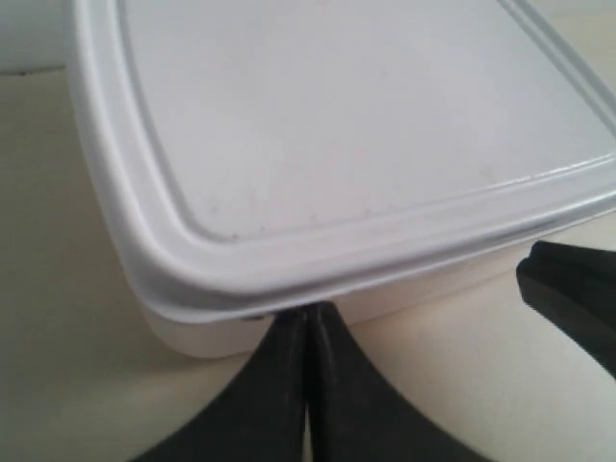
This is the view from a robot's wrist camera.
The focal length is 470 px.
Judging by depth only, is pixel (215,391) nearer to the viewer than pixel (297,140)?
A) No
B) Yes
A
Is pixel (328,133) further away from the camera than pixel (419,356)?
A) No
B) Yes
A
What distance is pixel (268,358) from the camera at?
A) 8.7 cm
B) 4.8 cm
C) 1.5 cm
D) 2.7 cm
A
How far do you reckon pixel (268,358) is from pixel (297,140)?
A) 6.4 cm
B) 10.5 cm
A
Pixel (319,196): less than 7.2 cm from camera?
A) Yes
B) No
B
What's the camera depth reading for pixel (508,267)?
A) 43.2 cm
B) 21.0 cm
B
